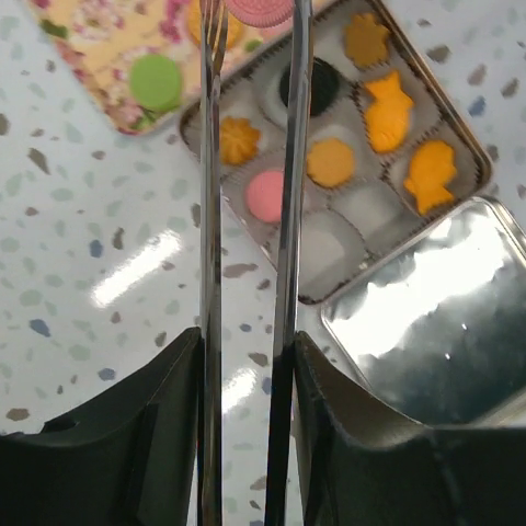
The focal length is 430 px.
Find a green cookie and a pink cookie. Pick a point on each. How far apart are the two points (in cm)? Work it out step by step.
Green cookie: at (155, 76), depth ≈ 35.7 cm
Pink cookie: at (264, 192), depth ≈ 35.6 cm
Gap across the image ≈ 13.5 cm
Depth gap = 35.7 - 35.6 = 0.1 cm
Distance = √(gap across the image² + depth gap²) = √(13.5² + 0.1²) = 13.5 cm
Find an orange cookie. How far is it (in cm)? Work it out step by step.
Location: (330, 158)
Edges: (330, 138), (330, 187)
Apparent span = 187 - 138 = 49 px
Real span ≈ 4.1 cm
Depth = focal length × real span / apparent span = 430 × 4.1 / 49 = 36.0 cm
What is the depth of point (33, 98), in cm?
36.7
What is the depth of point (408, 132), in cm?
35.0
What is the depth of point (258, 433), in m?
0.391
